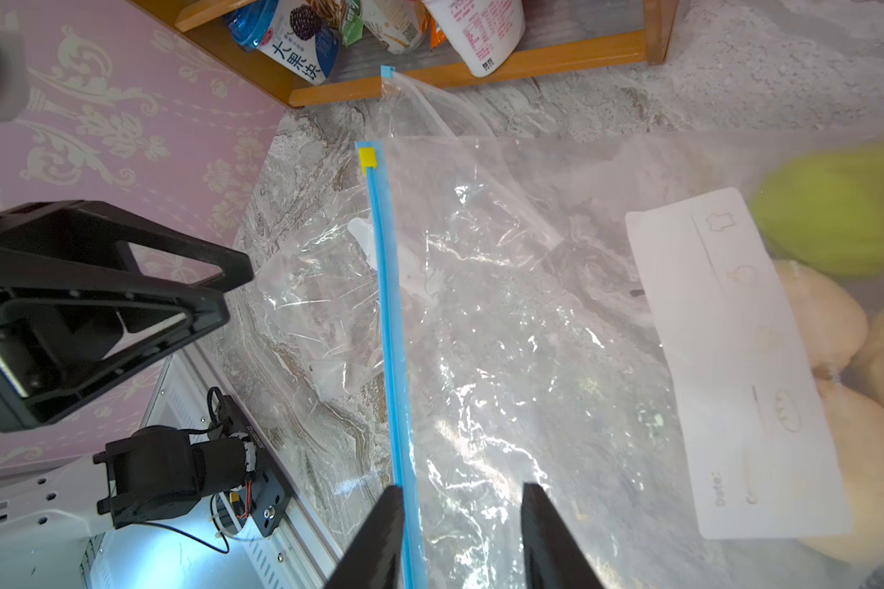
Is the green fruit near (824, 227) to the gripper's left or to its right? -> right
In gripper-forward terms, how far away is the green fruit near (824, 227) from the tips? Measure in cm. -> 11.7
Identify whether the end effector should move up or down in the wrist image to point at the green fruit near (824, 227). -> up
